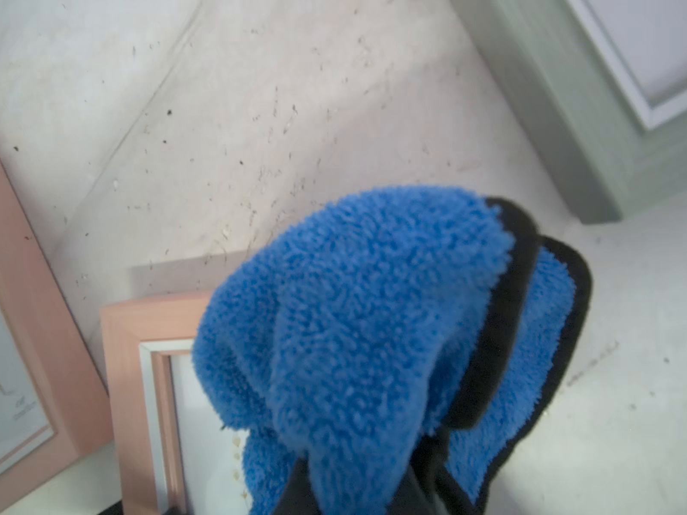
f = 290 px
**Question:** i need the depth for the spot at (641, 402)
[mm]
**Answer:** It's roughly 98 mm from the lens.

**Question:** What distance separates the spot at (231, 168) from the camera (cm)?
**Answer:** That's 13.5 cm.

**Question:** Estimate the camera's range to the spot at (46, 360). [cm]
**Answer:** Estimated at 15.6 cm.

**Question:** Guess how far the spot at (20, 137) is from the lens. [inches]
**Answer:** Around 6.8 in.

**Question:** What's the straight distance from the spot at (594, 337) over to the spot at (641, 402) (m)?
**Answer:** They're about 0.025 m apart.

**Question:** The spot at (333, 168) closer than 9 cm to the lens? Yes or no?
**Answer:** no

